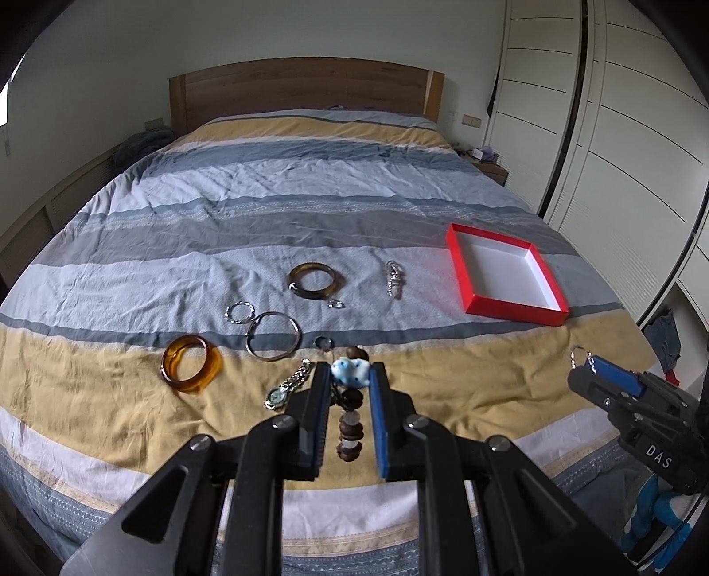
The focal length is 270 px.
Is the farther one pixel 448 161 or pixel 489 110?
pixel 489 110

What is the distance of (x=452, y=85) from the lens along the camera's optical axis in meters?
1.424

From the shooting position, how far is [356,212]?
23.11 inches

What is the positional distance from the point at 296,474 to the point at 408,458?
0.031m

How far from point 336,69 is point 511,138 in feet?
4.237

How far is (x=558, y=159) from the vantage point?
1.094 m

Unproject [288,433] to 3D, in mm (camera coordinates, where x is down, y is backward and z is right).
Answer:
(39, -69, -18)

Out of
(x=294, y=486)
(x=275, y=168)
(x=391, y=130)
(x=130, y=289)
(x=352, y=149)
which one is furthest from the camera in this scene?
(x=391, y=130)

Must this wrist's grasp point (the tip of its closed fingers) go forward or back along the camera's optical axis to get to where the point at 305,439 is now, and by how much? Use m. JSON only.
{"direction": "back", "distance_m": 0.062}

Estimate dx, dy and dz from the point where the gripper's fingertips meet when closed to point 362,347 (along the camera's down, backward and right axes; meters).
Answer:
(0.026, -0.205, 0.015)

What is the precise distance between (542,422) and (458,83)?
215.4cm

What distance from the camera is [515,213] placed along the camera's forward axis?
72.0 cm

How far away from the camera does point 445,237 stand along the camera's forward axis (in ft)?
1.753

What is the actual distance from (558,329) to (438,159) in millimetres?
1000

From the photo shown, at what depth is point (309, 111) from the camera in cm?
124.2

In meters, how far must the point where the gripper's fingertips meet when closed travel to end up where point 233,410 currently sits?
0.193

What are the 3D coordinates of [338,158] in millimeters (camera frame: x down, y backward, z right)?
(-517, -912, -46)

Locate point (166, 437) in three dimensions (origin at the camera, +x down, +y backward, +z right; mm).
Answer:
(147, -210, -194)

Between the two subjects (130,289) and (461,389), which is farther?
(130,289)

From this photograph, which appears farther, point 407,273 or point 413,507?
point 407,273

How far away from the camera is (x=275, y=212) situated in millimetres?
560

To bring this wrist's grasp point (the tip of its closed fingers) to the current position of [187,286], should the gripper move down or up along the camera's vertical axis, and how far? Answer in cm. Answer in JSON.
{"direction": "up", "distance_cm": 5.3}

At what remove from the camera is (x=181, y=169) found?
2.707 ft

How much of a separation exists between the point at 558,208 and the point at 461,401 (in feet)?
5.172

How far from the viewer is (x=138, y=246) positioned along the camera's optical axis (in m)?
0.445

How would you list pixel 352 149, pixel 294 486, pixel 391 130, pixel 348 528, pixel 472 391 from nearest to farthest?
pixel 348 528 < pixel 294 486 < pixel 472 391 < pixel 352 149 < pixel 391 130

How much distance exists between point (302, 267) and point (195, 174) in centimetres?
67.4
